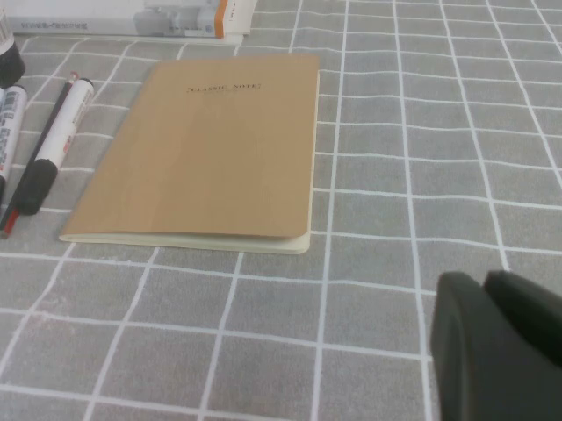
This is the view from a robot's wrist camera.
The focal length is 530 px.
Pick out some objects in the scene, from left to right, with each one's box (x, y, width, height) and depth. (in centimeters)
white box: [4, 0, 252, 39]; 47.6 cm
black and white marker: [16, 79, 78, 136]; 33.3 cm
brown notebook: [61, 54, 258, 199]; 34.3 cm

